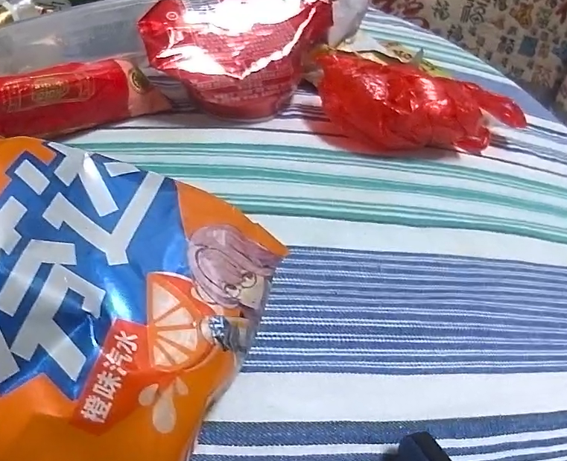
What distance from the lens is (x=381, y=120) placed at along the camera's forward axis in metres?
0.210

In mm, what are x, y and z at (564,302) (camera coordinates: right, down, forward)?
(121, 24, 169)

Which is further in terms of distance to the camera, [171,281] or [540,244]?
[540,244]

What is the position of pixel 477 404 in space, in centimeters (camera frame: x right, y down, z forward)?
(6.4, 5.1, 13.0)

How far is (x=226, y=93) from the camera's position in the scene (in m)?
0.211

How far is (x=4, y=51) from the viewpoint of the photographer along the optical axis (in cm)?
19.6

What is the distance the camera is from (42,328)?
8.1 cm

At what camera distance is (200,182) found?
7.37 inches

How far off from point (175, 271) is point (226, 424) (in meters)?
0.045

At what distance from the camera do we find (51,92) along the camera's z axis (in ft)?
0.599

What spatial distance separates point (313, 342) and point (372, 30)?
0.331m

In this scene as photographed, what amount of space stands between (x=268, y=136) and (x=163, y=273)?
13.0 centimetres

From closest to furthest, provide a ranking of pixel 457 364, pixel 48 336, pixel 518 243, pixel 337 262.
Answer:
1. pixel 48 336
2. pixel 457 364
3. pixel 337 262
4. pixel 518 243

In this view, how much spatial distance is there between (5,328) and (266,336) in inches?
3.13

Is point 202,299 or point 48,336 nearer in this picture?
point 48,336

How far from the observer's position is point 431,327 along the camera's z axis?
0.149 m

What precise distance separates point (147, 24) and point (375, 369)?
18.8 cm

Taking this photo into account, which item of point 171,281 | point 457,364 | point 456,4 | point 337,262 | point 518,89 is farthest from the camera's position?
point 456,4

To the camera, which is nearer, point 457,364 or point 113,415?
point 113,415

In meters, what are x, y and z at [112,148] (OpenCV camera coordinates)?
(-0.077, -0.040, 0.201)

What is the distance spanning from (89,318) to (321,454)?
7.1cm

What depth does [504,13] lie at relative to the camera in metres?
0.785

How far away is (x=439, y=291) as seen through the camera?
0.162m
